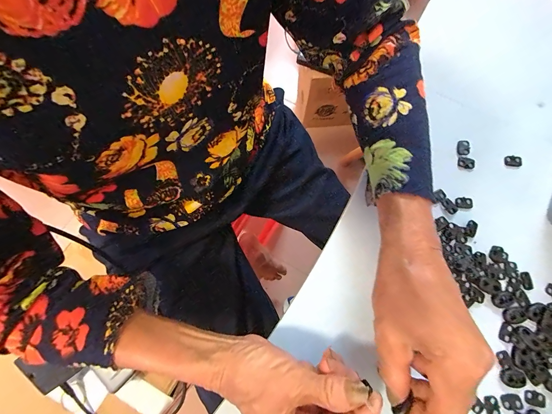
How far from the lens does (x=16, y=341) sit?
21.8 cm

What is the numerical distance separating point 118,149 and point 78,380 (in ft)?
1.573

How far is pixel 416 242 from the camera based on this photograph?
190 millimetres

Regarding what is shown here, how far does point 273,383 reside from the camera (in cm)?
18.7

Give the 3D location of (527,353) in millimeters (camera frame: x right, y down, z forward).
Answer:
(242, 140, 249)

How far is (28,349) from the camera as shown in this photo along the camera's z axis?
0.215 metres

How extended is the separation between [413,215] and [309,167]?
10.93 inches

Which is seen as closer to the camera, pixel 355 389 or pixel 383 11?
pixel 355 389

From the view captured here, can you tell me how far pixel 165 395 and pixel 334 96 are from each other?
0.956 metres

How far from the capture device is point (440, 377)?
0.528 feet

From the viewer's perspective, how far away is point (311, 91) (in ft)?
3.115

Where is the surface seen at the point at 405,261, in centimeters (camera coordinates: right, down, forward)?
(9.2, 3.9, 18.4)

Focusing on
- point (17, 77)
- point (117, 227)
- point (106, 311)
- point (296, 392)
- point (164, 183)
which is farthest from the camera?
point (117, 227)

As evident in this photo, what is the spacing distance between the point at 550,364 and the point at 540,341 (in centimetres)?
2.5

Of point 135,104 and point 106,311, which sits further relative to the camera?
point 106,311

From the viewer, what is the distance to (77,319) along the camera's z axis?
23.0 cm

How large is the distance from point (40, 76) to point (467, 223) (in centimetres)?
37.9

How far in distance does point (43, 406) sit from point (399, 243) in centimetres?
70.3

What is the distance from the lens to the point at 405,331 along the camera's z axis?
0.577ft

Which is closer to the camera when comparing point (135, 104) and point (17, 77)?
point (17, 77)

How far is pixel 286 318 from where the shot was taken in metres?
0.264

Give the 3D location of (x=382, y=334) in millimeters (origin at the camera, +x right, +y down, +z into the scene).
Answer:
(77, 92, 187)

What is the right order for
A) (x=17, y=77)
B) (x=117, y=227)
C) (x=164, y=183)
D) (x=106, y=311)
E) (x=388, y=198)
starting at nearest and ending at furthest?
(x=17, y=77) < (x=388, y=198) < (x=106, y=311) < (x=164, y=183) < (x=117, y=227)
